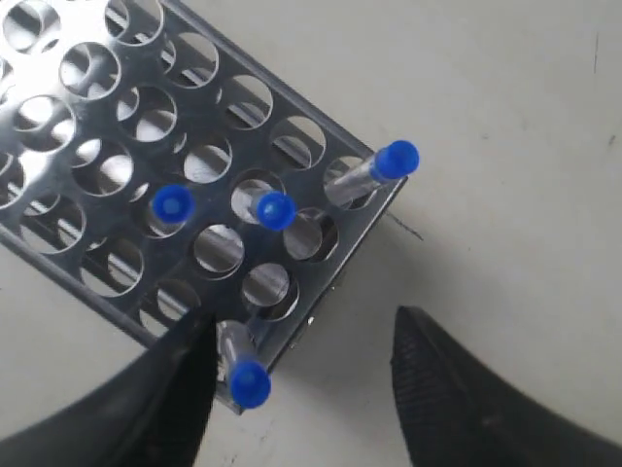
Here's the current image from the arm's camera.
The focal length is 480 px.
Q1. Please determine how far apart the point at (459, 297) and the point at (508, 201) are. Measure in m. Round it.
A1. Looks like 0.07 meters.

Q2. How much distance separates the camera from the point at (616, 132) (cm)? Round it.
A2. 30 centimeters.

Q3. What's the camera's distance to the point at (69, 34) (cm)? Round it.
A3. 18 centimeters.

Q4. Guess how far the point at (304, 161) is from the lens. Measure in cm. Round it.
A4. I'd estimate 19 centimeters.

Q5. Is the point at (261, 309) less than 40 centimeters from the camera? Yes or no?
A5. Yes.

